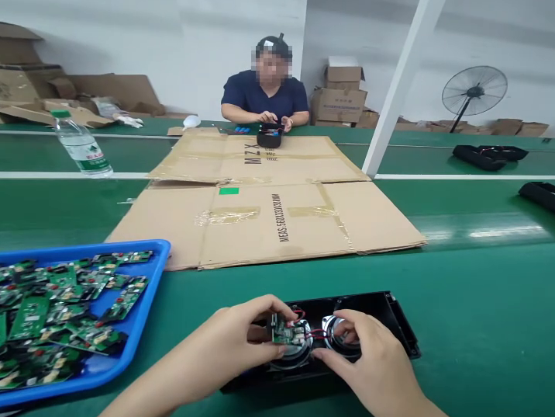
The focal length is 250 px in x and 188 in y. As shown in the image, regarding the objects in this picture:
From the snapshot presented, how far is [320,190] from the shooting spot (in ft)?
2.283

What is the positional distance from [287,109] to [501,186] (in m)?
1.195

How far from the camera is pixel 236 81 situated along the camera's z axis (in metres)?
1.269

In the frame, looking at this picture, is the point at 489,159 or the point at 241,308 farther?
the point at 489,159

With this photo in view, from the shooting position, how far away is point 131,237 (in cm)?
56.4

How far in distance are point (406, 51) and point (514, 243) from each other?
69.5 centimetres

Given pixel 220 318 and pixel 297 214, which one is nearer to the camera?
pixel 220 318

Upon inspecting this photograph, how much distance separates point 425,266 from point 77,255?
641 millimetres

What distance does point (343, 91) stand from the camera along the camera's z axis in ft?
8.702

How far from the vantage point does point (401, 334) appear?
0.302 metres

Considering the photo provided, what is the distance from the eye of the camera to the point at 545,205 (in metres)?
0.700

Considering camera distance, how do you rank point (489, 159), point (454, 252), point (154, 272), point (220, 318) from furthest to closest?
point (489, 159) → point (454, 252) → point (154, 272) → point (220, 318)

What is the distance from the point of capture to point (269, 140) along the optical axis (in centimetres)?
95.4

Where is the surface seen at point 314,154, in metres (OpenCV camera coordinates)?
(0.151, -0.290, 0.944)

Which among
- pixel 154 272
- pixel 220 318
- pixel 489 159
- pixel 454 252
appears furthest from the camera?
pixel 489 159

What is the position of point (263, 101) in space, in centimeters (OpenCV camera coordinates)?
(-7.1, -80.5, 135.3)

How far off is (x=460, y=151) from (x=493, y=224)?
66.4cm

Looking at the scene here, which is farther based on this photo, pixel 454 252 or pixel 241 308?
pixel 454 252

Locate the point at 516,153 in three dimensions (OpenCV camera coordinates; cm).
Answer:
(119.2, -36.1, 99.9)

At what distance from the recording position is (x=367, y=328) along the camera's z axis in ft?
0.850

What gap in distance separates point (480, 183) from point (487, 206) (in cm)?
20.3

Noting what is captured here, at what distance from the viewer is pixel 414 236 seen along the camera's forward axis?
0.530 m

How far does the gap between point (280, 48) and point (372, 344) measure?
1466mm
